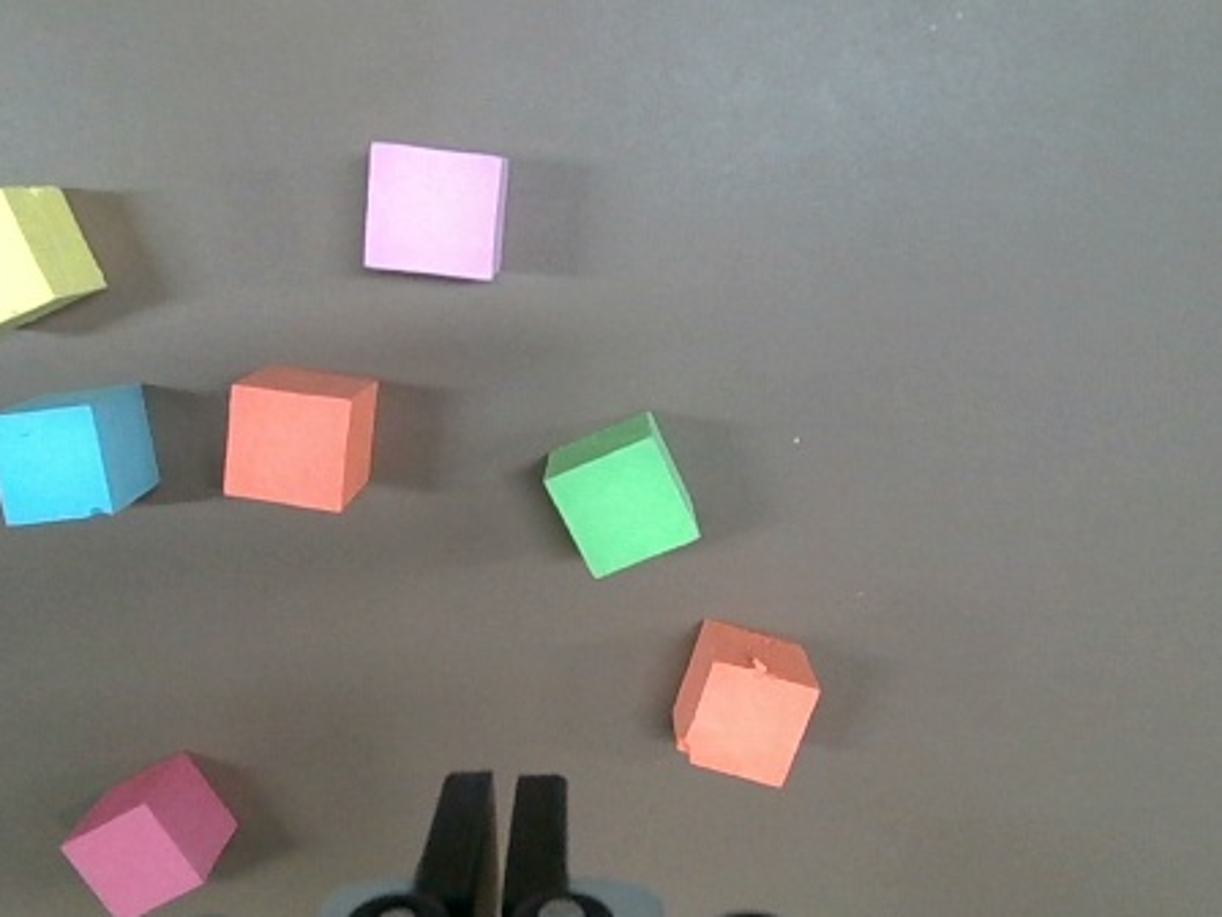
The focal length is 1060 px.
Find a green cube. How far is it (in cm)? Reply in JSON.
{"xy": [615, 484], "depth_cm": 53.3}
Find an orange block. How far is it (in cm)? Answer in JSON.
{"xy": [748, 694], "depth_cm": 55.9}
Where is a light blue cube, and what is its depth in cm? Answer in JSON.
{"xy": [69, 451], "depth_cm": 53.7}
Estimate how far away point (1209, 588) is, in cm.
59.8
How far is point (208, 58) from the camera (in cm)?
54.7
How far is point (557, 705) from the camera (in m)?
0.629
